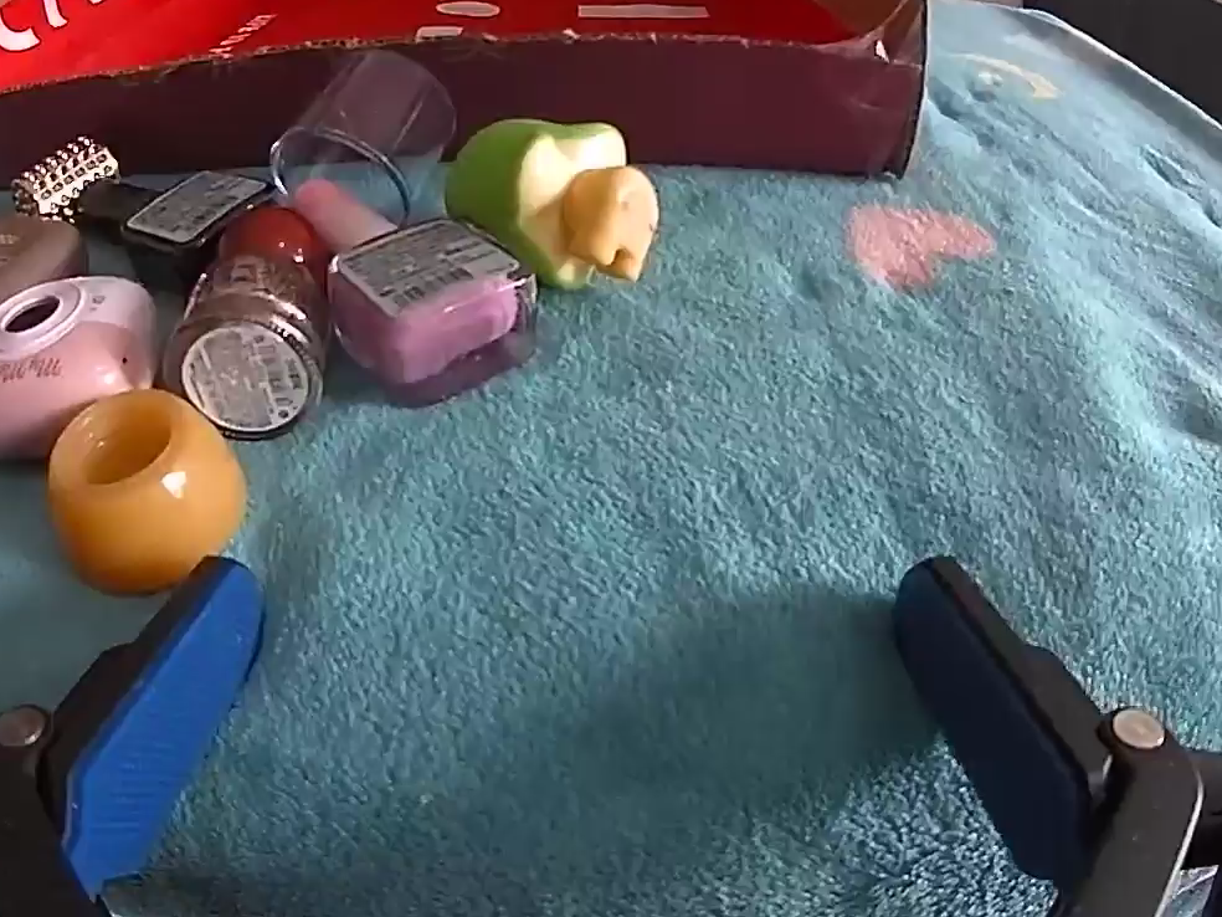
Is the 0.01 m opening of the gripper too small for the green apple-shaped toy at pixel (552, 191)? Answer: Yep
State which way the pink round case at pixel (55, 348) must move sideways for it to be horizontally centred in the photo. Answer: Right
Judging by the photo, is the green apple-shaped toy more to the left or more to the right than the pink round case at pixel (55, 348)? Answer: Right
